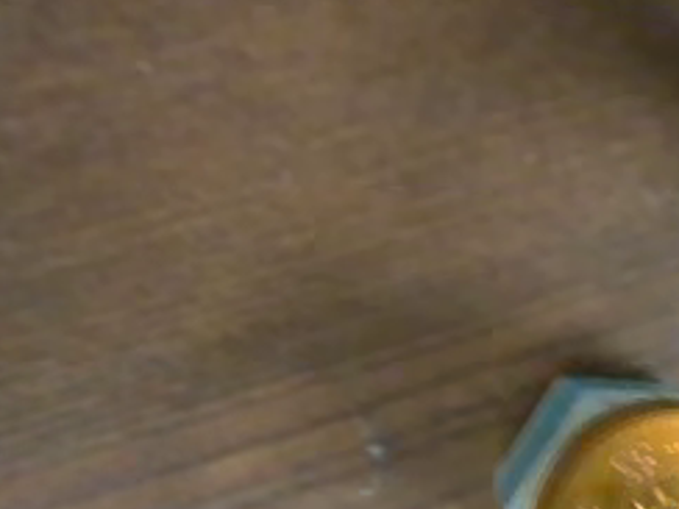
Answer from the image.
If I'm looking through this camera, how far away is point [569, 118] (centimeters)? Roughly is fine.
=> 17 cm
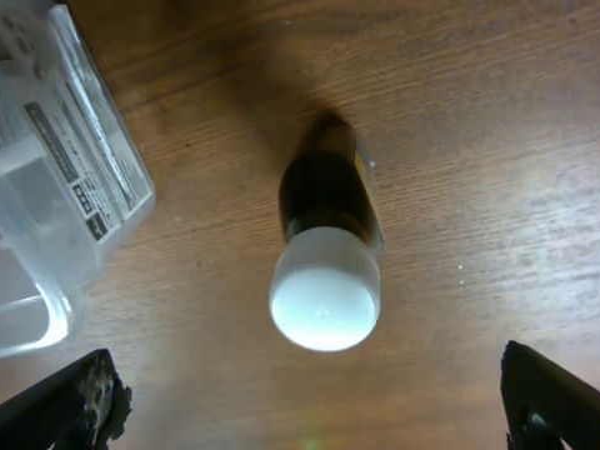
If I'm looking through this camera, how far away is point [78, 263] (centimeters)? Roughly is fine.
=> 14 cm
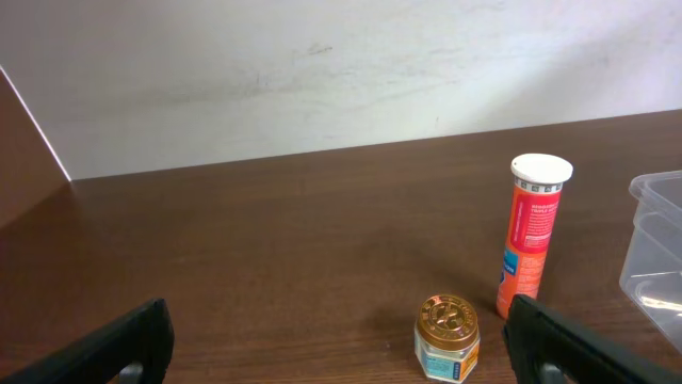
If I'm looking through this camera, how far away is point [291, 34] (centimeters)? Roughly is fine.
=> 55 cm
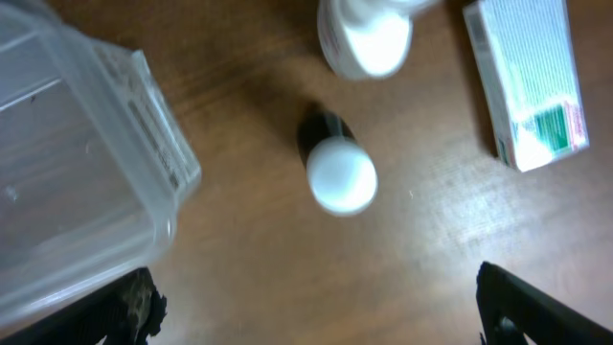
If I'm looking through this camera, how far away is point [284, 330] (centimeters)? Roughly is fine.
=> 29 cm
